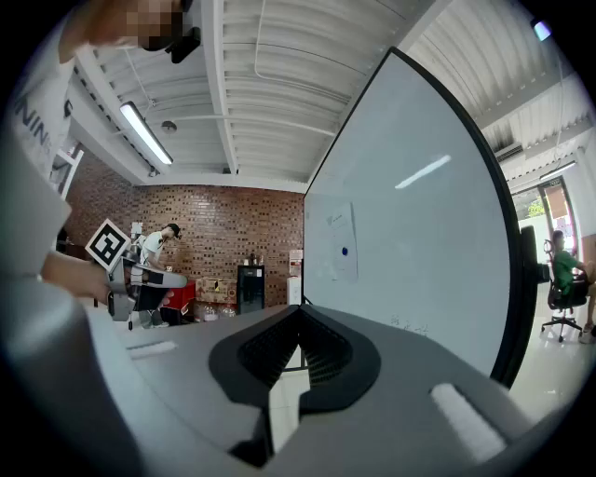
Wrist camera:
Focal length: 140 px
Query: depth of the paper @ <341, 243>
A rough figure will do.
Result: 536 mm
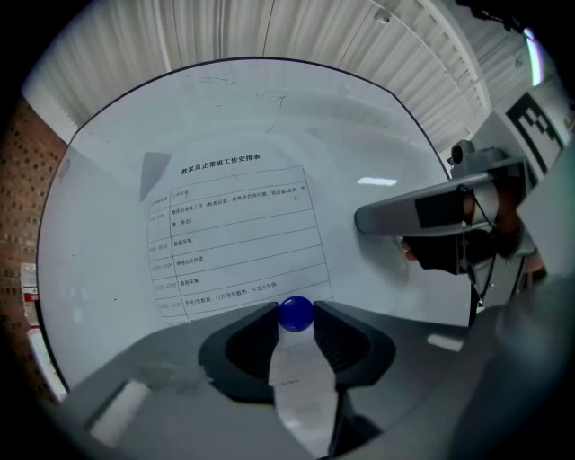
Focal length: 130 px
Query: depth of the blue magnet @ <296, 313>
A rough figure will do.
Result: 96 mm
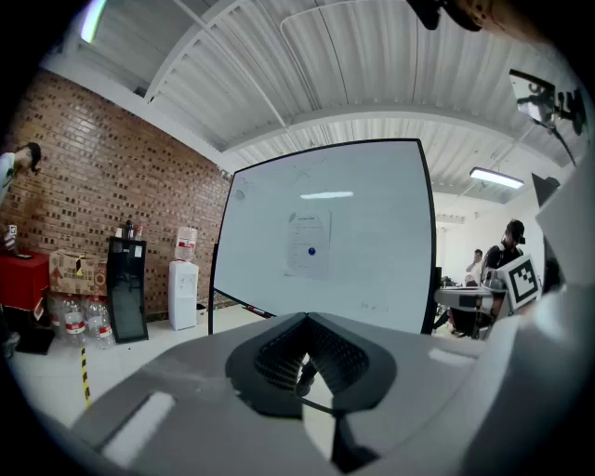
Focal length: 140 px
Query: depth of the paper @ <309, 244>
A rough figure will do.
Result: 586 mm
